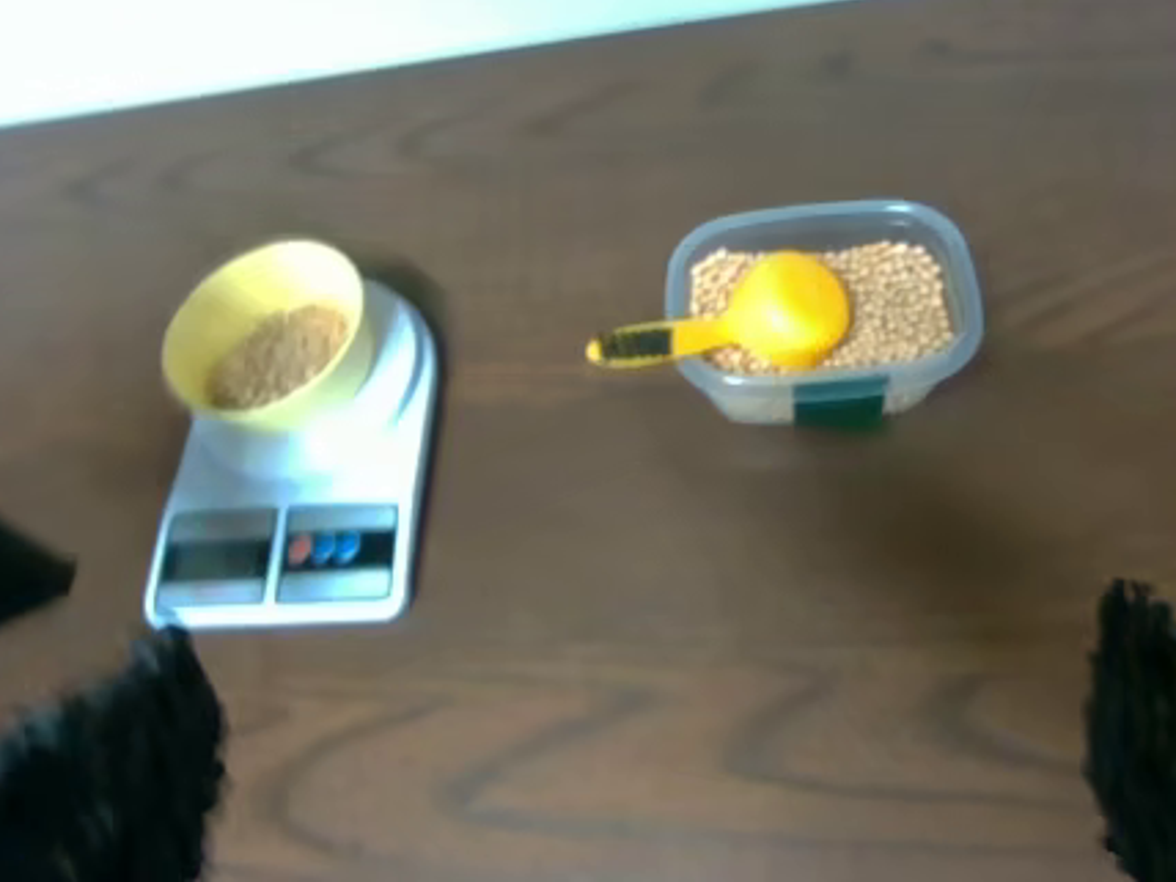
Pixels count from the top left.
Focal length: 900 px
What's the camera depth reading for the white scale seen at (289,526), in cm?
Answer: 50.3 cm
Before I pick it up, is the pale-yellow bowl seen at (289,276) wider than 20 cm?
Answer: no
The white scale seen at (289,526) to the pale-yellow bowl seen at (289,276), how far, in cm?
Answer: 15.0 cm
